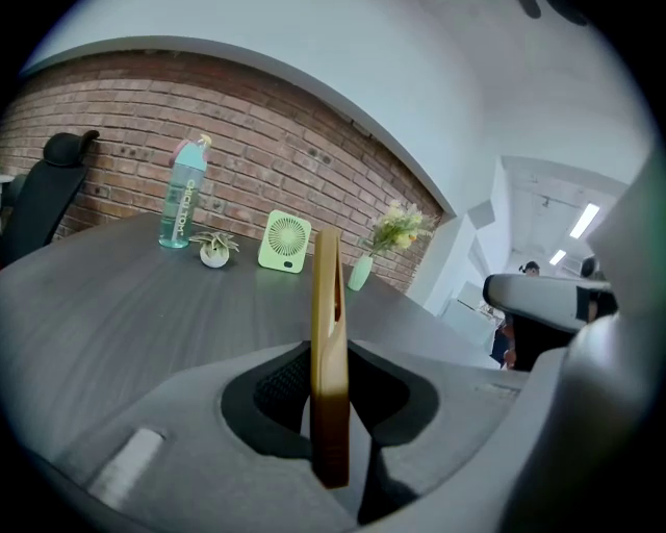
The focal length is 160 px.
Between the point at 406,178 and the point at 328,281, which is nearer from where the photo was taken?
the point at 328,281

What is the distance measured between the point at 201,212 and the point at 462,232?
1.655 metres

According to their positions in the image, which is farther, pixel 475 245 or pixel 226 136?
pixel 475 245

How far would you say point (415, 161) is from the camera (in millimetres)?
676

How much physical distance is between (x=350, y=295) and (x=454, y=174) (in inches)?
44.74

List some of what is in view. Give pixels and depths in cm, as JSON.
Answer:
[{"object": "calculator", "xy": [328, 334], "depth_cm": 9.1}]

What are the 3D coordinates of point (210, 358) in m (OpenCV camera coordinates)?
(-0.129, 0.102, 0.129)

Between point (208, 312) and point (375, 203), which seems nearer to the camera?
point (208, 312)

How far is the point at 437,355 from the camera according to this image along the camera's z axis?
304 mm

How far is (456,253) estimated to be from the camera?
3.558 ft

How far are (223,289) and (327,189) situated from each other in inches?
24.08

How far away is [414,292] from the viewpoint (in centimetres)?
120.9

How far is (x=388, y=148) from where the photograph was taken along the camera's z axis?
26.36 inches

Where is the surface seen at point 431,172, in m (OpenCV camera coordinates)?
(0.581, -0.534, 0.739)

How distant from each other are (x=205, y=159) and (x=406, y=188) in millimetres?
1009

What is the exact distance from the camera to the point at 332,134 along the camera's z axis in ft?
1.927

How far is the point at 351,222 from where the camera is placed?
80.3 centimetres

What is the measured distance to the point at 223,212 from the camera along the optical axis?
0.531 meters
